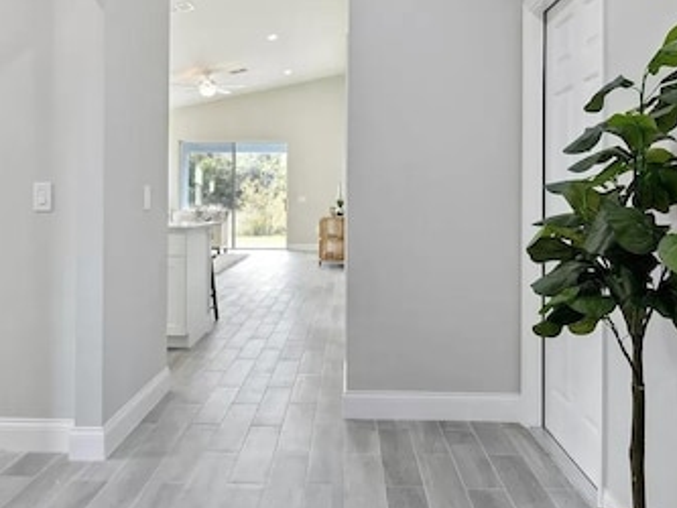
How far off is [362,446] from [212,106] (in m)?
10.9

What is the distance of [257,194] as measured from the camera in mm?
12692

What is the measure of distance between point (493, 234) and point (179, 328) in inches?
100

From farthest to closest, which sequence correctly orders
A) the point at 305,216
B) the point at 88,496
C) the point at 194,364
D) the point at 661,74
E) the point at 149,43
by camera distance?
1. the point at 305,216
2. the point at 194,364
3. the point at 149,43
4. the point at 88,496
5. the point at 661,74

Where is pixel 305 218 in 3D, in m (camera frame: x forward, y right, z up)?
(12.54, -0.70, 0.78)

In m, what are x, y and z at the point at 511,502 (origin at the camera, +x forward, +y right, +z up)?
(2.39, 0.65, -0.93)

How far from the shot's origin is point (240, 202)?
1270 cm

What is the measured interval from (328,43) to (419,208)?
22.6 feet

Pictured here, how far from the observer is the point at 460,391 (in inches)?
128

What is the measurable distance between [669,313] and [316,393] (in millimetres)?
2516

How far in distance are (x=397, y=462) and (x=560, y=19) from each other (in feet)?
7.15

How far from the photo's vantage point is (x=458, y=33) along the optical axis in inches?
122

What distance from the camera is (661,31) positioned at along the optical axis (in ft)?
5.74

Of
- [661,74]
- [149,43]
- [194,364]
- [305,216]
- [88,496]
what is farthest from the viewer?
[305,216]

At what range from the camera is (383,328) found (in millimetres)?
3221

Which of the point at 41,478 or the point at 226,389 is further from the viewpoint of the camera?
the point at 226,389

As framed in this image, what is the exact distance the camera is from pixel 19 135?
2646 millimetres

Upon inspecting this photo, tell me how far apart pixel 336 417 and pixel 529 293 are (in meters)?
1.19

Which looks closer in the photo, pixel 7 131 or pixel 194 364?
pixel 7 131

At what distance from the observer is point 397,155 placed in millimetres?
3142

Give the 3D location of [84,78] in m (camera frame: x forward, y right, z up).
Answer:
(2.56, -1.13, 0.78)

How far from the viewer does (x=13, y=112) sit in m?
2.63

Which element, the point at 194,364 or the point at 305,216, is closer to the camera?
the point at 194,364
